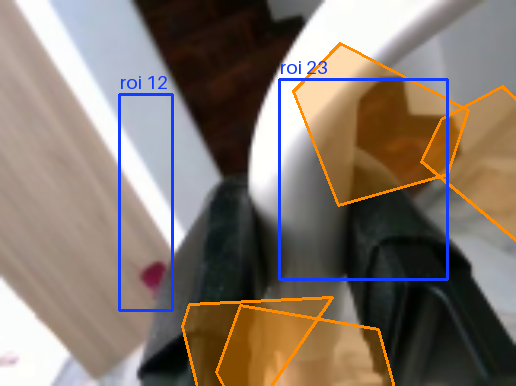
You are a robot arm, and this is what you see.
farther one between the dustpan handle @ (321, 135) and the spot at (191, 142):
spot at (191, 142)
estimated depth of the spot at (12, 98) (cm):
101.3
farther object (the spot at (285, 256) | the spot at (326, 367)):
spot at (326, 367)
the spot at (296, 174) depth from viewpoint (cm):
6.6
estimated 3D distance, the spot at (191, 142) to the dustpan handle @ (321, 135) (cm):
82.1
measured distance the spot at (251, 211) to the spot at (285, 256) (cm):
1.2
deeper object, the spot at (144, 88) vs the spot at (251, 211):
spot at (144, 88)
